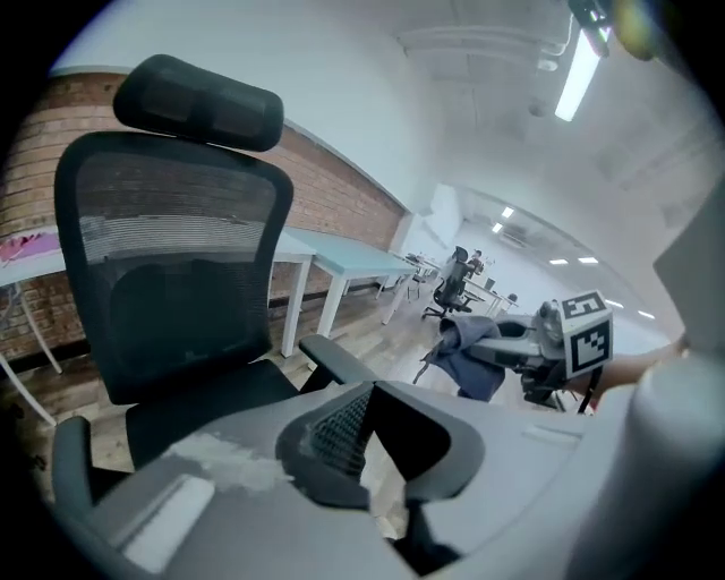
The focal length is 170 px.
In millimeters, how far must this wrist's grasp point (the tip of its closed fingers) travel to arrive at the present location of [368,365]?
1287

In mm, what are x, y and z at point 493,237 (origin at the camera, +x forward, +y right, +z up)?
(4600, 3982, 1900)

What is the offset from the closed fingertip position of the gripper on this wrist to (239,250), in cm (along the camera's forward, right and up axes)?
(21.3, -29.7, 15.6)

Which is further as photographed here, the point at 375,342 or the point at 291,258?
the point at 375,342

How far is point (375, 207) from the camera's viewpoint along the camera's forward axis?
1907mm

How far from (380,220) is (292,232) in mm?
1388

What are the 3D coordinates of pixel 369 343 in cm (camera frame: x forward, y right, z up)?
(154.6, 1.0, -43.9)

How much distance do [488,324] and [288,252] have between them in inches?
28.77

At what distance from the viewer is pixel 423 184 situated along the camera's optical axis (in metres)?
2.180

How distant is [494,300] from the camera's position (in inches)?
138.36

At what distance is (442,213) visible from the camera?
3.419 metres

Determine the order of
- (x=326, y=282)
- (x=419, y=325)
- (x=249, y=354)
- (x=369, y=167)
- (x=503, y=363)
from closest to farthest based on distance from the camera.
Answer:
(x=503, y=363) < (x=249, y=354) < (x=369, y=167) < (x=326, y=282) < (x=419, y=325)

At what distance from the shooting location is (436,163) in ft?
7.057

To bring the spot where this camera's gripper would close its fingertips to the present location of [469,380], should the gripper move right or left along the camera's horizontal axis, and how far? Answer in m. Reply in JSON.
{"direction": "right", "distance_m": 0.140}

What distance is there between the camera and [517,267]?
14.070 ft

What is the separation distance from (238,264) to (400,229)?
2.607 meters

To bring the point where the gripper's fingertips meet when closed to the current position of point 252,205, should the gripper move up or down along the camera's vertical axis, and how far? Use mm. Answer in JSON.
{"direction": "up", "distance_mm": 258}

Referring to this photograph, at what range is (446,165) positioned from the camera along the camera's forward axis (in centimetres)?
212.8

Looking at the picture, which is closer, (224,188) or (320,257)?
(224,188)

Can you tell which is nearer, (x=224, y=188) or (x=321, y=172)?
(x=224, y=188)

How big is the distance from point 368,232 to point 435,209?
1.405 m

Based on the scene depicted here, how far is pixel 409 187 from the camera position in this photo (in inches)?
78.19

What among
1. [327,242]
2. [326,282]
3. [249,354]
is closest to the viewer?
[249,354]

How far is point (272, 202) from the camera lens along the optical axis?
13.74 inches

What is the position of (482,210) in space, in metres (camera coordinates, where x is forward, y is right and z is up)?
(4.150, 3.310, 2.534)

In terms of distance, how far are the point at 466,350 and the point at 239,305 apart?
46.9cm

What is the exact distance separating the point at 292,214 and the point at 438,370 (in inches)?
74.35
